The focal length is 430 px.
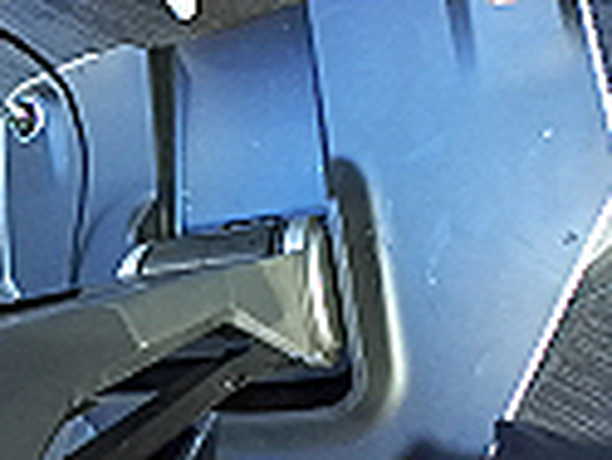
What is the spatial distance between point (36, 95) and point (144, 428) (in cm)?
51.8

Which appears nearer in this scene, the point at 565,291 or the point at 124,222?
the point at 565,291

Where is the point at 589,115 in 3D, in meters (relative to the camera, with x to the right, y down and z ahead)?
(0.232, -0.094, 0.359)

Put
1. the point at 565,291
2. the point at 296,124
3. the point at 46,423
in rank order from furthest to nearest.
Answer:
the point at 296,124 → the point at 565,291 → the point at 46,423

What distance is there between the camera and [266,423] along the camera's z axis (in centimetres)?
40.8

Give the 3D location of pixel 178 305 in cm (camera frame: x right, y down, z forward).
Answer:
(-5.9, 3.5, 19.4)

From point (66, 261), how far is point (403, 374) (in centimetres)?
41.2

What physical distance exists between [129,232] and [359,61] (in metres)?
0.312

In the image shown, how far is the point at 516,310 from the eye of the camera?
1.200 ft

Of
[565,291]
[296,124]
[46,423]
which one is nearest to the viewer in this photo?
[46,423]

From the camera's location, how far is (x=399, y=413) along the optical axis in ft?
1.261

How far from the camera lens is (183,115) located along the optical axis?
51.1cm

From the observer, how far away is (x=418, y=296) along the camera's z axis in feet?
1.281

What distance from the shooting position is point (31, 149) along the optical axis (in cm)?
53.4

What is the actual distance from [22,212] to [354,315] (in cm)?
44.8

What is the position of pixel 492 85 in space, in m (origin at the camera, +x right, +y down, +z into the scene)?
(0.164, -0.128, 0.386)

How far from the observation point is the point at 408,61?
41.1 centimetres

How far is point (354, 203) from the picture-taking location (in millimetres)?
412

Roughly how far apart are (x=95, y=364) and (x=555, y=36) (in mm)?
420

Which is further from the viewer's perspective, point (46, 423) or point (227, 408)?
point (227, 408)

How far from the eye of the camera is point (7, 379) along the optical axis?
0.373 feet

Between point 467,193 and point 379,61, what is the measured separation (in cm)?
15.4
